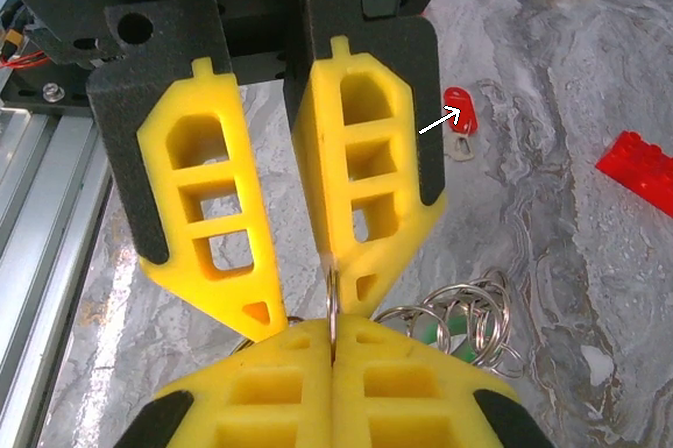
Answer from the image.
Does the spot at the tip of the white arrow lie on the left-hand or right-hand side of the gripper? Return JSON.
{"value": "right"}
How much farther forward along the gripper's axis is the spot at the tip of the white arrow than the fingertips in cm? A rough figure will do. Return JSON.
{"value_cm": 27}
